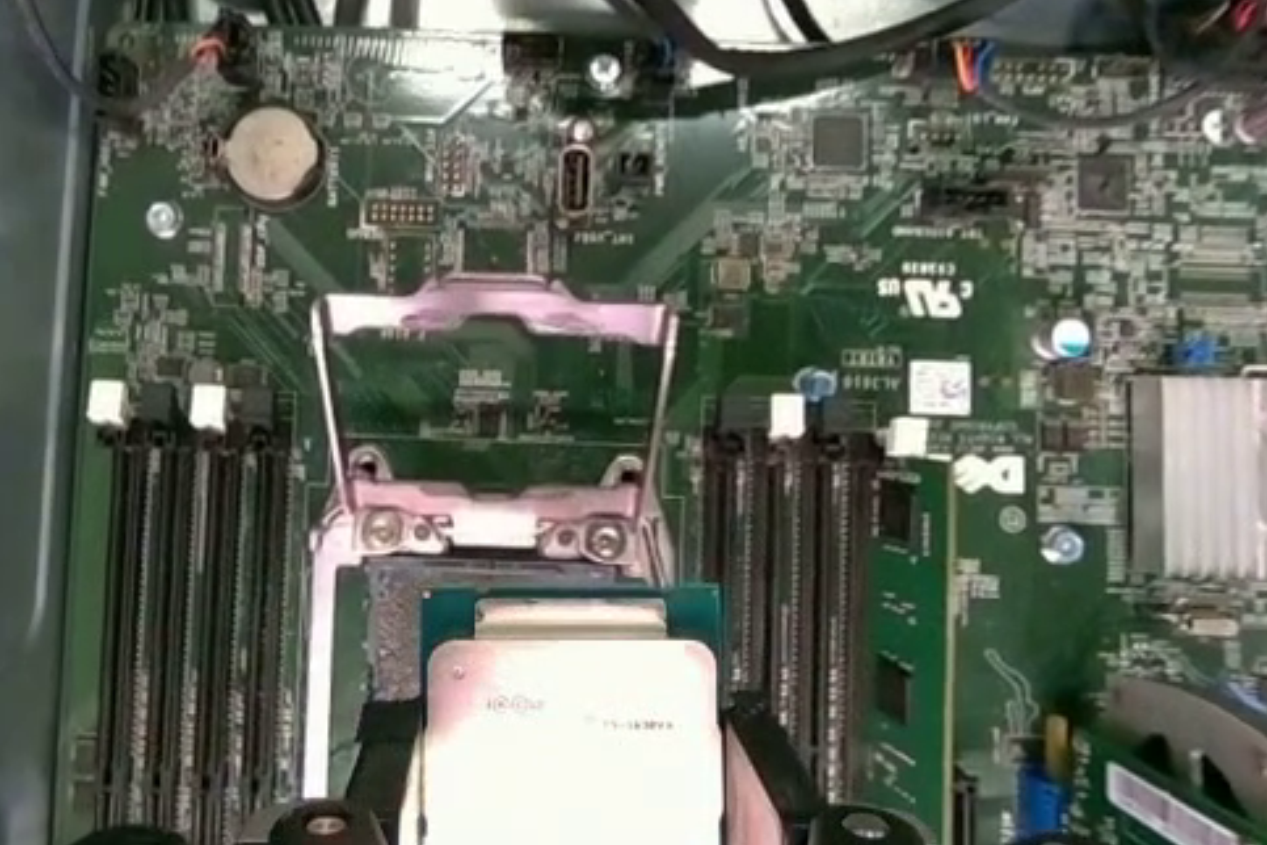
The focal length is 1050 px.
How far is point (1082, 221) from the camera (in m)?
0.23
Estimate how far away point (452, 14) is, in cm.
24.4
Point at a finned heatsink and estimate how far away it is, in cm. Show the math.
Pixel: (1236, 476)
Opposite edges: (1243, 379), (1243, 578)
Size in pixels = 578 - 379 = 199 px
Real size ≈ 4.0 cm
Distance = focal length × real size / size in pixels = 1050 × 4.0 / 199 = 21.1 cm
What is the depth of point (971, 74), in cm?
21.0
